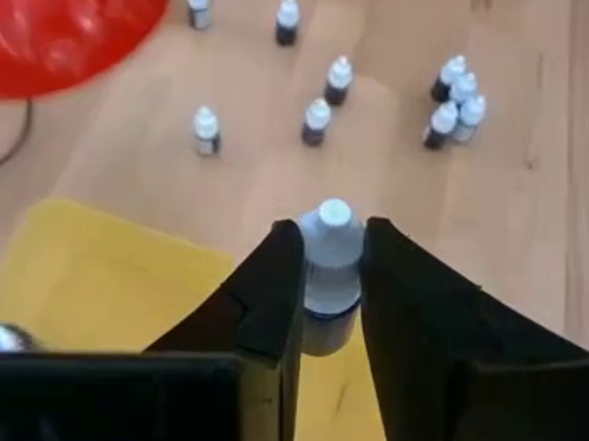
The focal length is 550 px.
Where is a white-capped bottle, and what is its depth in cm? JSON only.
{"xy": [474, 109], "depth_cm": 40.8}
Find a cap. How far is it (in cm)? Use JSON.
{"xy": [339, 74], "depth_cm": 42.0}
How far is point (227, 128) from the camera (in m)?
0.434
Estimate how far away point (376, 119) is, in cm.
44.7
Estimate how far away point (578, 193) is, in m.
0.423
